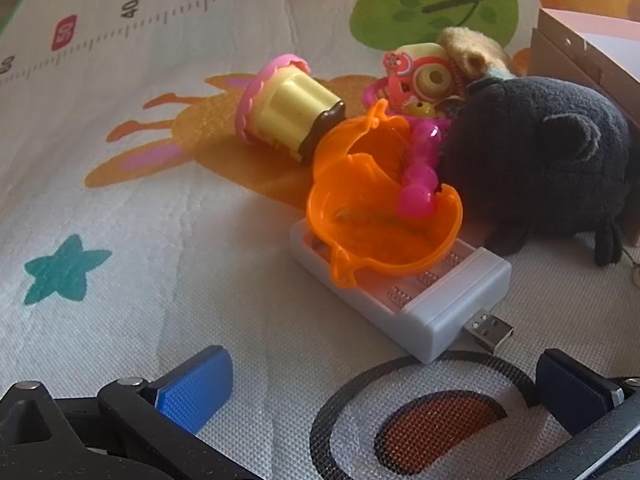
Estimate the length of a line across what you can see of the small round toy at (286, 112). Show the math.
Actual size ~ 4.3 cm
Edges: (264, 142), (313, 78)
Apparent size = sqrt((313 - 264)**2 + (142 - 78)**2) = 81 px
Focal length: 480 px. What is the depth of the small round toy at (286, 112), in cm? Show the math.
Depth = focal length * actual size / apparent size = 480 * 4.3 / 81 = 25.5 cm
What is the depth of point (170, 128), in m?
0.279
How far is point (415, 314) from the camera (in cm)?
15.2
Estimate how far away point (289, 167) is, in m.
0.247
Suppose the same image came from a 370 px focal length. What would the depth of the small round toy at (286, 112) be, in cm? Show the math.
Depth = focal length * actual size / apparent size = 370 * 4.3 / 81 = 19.6 cm
